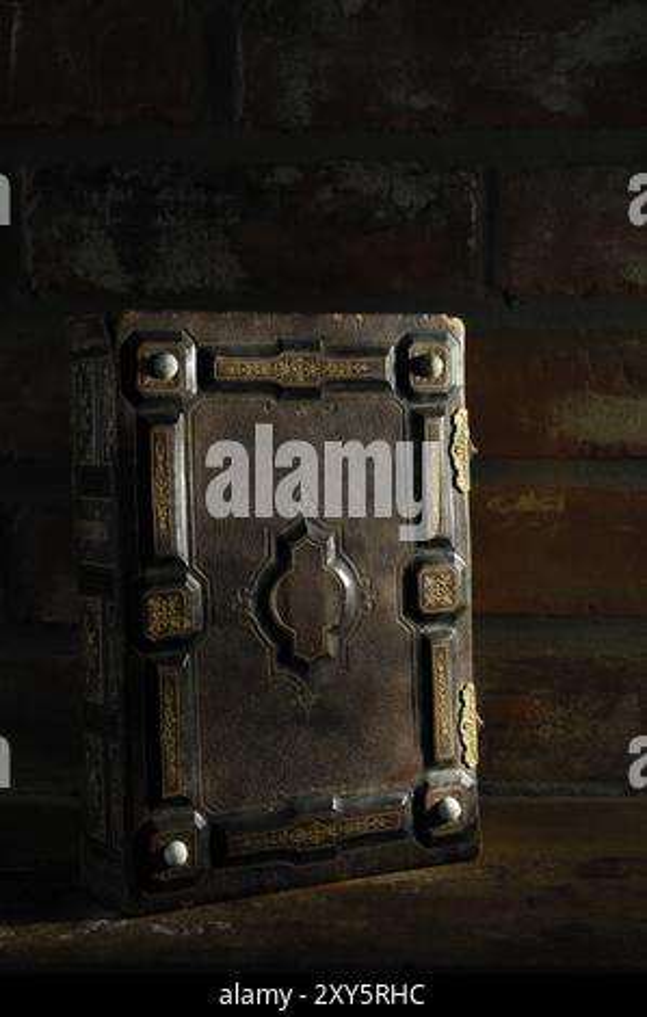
Could you estimate how far the antique book at (271, 602) is from the camera? Answer in millimetres. No need to be exact. Approx. 991 millimetres.
So how far away from us is the book spine at (98, 591) in this picture? Answer in millimetres. No need to be exact. Approx. 983 millimetres.
what is distance of the red brick at (256, 230) to the camera
Answer in millimetres. No need to be exact. Approx. 1121 millimetres.
Tell me the distance between the camera and the spot at (414, 338). Answer in millimetres. No need to be exact. Approx. 1014 millimetres.
At what distance from the camera does the spot at (89, 76) appear? Answer in millimetres. No need to be exact. Approx. 1124 millimetres.
Between the book spine at (98, 591) and the red brick at (256, 230), how far is it? Answer in millimetres. No need to be exact. Approx. 223 millimetres.
Estimate how far the spot at (89, 76) lies from the antique book at (271, 602) in the physical scene. Answer in millimetres. No need to be exact. Approx. 290 millimetres.
What's the range from the camera to the spot at (604, 397)? Answer in millimetres. No need to be exact. Approx. 1125 millimetres.
